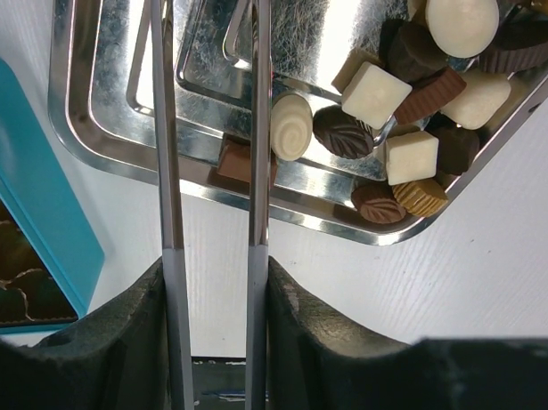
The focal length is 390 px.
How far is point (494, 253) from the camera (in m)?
0.296
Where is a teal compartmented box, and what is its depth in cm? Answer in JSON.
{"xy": [16, 178], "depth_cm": 20.7}
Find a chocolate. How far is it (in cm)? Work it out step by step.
Pixel: (408, 156)
Edges: (386, 162), (437, 151)
Apparent size = √((437 - 386)² + (162 - 151)²) = 52 px
True size ≈ 2.9 cm
Distance from the camera = focal length × true size / apparent size = 390 × 2.9 / 52 = 21.8 cm
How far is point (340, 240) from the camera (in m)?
0.291
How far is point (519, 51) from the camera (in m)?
0.180
